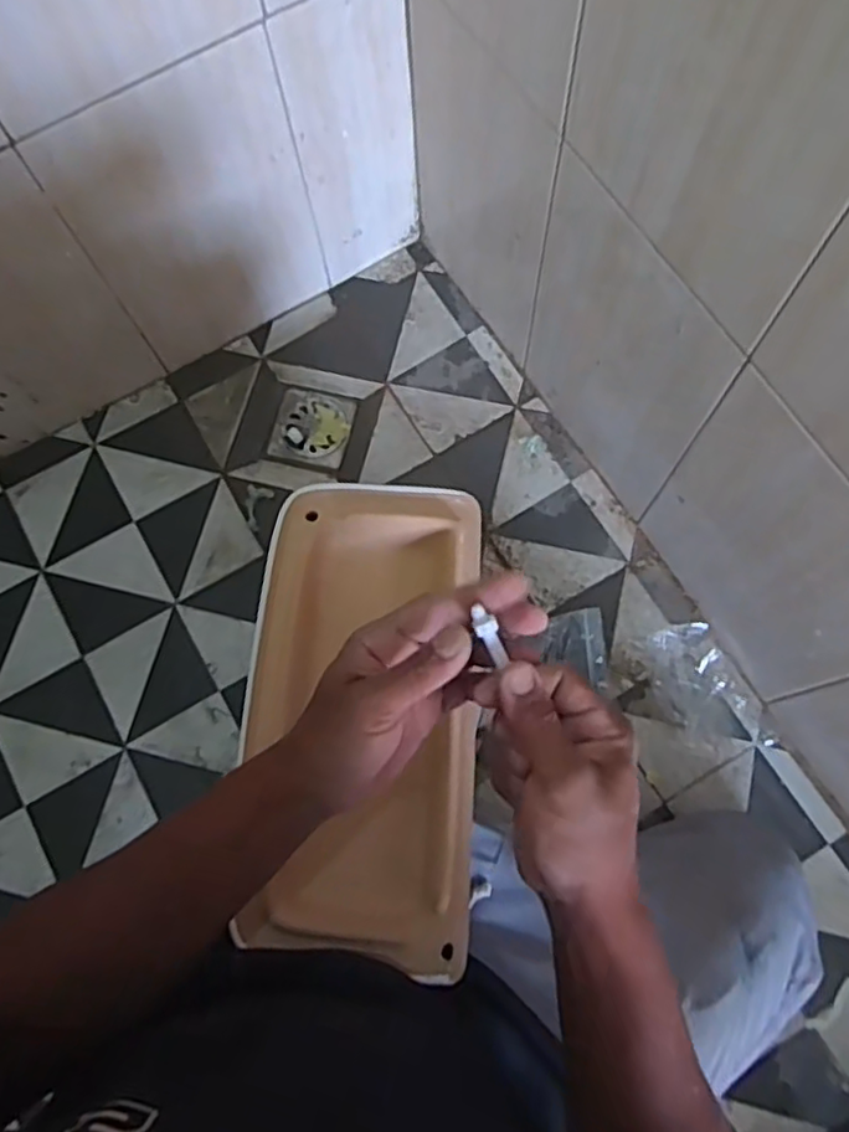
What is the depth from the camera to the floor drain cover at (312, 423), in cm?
100.4
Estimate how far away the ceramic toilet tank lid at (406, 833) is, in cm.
60.3
